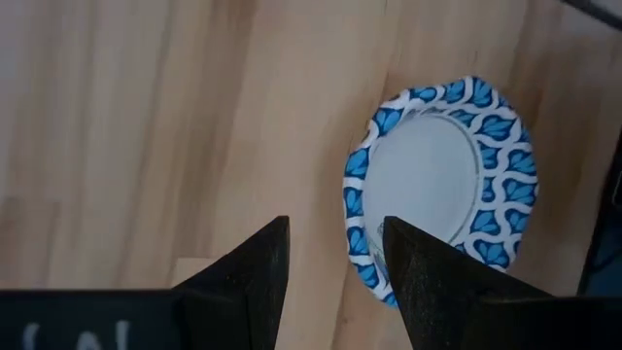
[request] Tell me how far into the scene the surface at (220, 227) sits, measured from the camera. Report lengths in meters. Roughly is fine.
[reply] Estimated at 0.22 meters.
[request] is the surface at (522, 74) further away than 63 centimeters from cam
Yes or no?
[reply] No.
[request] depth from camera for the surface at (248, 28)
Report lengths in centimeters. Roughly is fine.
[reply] 21 centimeters.
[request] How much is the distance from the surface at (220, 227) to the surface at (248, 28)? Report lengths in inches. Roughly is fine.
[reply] I get 5 inches.
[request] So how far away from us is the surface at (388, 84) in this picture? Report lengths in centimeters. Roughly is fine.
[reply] About 25 centimeters.
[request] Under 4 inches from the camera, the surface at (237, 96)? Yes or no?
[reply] No.
